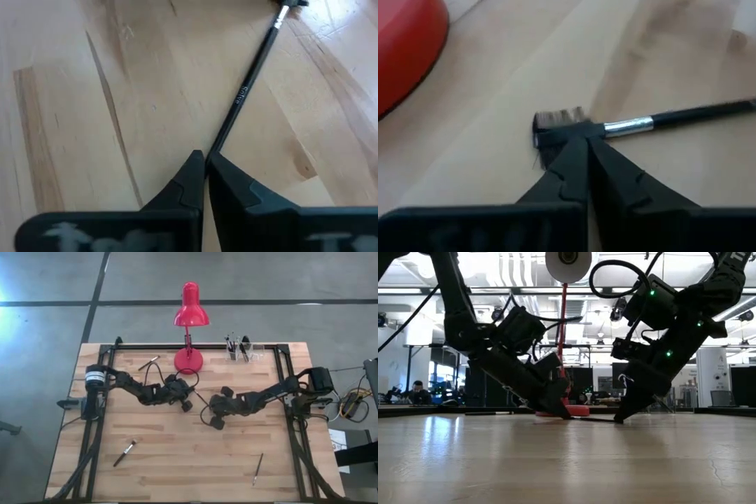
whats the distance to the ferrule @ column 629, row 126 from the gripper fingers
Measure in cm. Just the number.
2.0
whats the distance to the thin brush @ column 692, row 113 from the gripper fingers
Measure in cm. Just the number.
4.8
